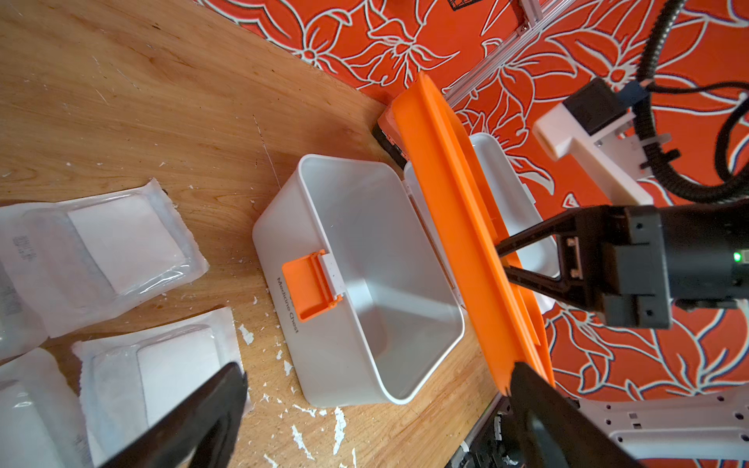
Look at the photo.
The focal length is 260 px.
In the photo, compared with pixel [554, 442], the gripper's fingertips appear higher.
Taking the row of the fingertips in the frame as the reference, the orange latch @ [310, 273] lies above it.
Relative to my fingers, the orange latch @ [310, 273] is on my left.
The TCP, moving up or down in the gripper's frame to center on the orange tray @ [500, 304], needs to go 3 cm down.
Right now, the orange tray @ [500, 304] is 11 cm from the gripper tips.
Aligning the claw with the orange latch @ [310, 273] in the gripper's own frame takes 5 cm to the left and 4 cm down.
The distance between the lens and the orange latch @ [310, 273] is 21 cm.
